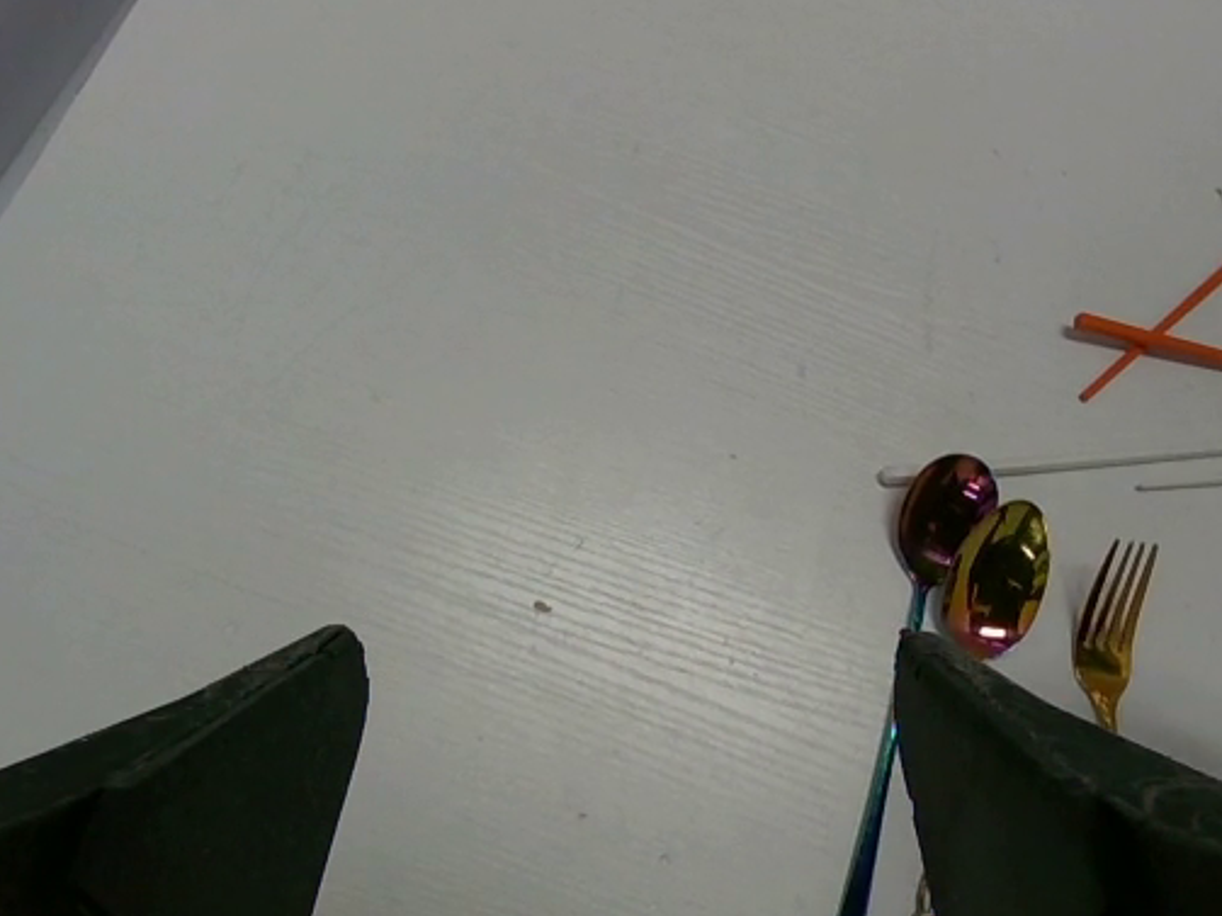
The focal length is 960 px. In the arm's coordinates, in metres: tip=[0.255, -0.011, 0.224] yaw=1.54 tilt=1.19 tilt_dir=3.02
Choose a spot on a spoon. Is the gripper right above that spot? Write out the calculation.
Spoon: at (951, 496)
Where the gripper would land: (522, 756)
Error right in the image ~ 0.166 m
Error up in the image ~ 0.103 m
Image right, in the arm's axes = (cos(yaw), sin(yaw)) = (cos(1.54), sin(1.54)) = (0.031, 1.000)
Image up, in the arm's axes = (-sin(yaw), cos(yaw)) = (-1.000, 0.031)
Move = error right * image right + error up * image up = 0.166 * (0.031, 1.000) + 0.103 * (-1.000, 0.031) = (-0.098, 0.169) m
Target = tip + move = (0.255, -0.011) + (-0.098, 0.169) = (0.157, 0.158) m
Length of the move = sqrt((-0.098)**2 + 0.169**2) = 0.195 m
Lined up (within 0.02 m)? 0.195 >= 0.02, so no
